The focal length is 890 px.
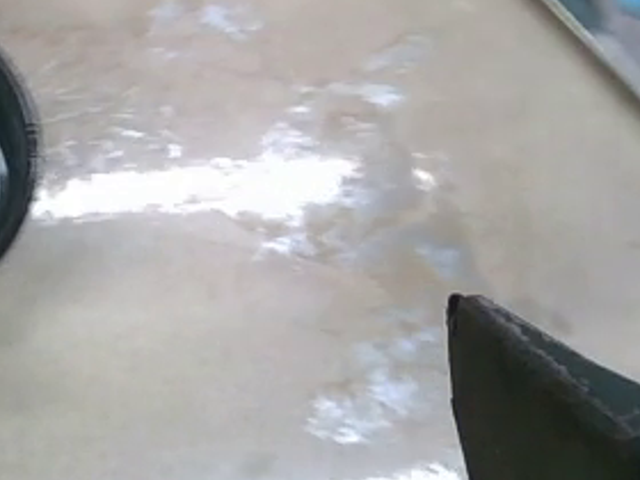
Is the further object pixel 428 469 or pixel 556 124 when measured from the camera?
pixel 556 124

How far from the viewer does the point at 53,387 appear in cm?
32.3

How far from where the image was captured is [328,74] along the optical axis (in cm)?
36.5

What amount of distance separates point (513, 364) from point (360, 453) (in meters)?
0.251

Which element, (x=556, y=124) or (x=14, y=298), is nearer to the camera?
(x=14, y=298)

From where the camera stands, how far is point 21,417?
31.9 cm

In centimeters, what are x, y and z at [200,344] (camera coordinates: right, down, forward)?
(-4.6, 3.9, 34.2)

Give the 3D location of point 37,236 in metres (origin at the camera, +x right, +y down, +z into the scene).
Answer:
(-0.105, -0.001, 0.323)

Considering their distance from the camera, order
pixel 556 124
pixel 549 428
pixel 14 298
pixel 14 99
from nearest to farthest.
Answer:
pixel 549 428 → pixel 14 99 → pixel 14 298 → pixel 556 124

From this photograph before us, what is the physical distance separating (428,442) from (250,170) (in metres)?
0.131

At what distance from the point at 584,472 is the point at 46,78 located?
277mm

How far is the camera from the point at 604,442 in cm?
9.2

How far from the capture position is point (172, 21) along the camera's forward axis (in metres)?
0.345

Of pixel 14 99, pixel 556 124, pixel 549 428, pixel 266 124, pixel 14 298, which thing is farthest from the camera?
pixel 556 124

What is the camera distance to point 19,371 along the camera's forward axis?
0.319 m

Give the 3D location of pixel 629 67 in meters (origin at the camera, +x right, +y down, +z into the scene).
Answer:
(0.137, -0.077, 0.405)

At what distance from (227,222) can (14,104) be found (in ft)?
0.385

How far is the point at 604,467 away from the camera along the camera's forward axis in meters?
0.092

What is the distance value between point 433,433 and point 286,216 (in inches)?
4.16

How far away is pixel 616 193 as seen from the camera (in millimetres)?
408

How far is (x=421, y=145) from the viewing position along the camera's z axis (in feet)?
1.239

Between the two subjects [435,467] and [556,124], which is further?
[556,124]

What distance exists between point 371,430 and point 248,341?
0.062 m
